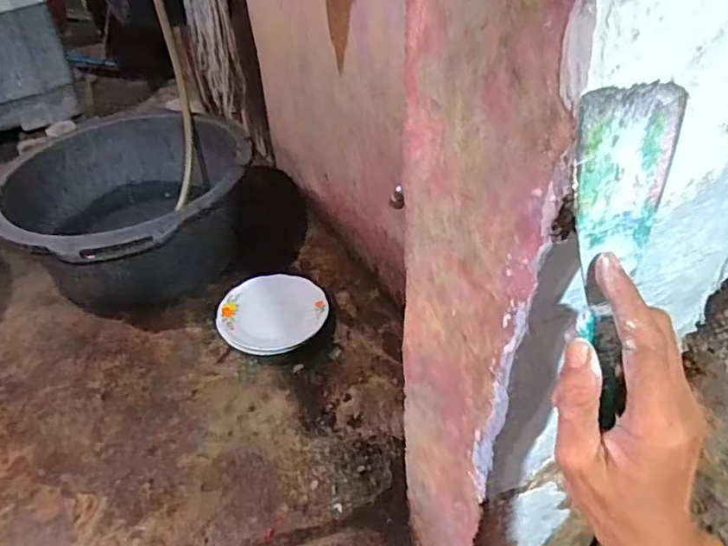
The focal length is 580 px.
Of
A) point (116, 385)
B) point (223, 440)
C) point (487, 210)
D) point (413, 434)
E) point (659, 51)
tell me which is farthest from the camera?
point (116, 385)

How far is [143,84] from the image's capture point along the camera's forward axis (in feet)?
7.746

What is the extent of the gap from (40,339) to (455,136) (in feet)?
3.779

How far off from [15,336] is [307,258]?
651 millimetres

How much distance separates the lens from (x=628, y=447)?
0.275 meters

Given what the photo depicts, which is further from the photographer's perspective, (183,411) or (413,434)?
(183,411)

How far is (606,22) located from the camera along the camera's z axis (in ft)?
0.762

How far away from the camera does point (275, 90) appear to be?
1.386m

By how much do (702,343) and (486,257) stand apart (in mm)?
222

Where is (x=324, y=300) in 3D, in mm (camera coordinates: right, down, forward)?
(-81, 55, 1177)

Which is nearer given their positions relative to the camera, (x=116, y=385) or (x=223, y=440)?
(x=223, y=440)

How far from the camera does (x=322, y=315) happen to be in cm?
116.1

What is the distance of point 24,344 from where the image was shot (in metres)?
1.198

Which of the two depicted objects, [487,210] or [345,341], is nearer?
[487,210]

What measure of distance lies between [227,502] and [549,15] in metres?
0.819

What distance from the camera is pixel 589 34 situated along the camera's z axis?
237 millimetres

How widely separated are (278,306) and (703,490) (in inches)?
31.96

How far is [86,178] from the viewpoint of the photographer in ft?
5.077

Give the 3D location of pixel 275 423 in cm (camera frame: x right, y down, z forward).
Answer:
(-15.2, 25.9, 99.4)

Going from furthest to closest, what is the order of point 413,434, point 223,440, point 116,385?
point 116,385, point 223,440, point 413,434

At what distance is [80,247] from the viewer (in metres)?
1.056

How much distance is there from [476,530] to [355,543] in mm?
306

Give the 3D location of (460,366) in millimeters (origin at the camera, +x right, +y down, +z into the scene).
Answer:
(73, 71, 442)
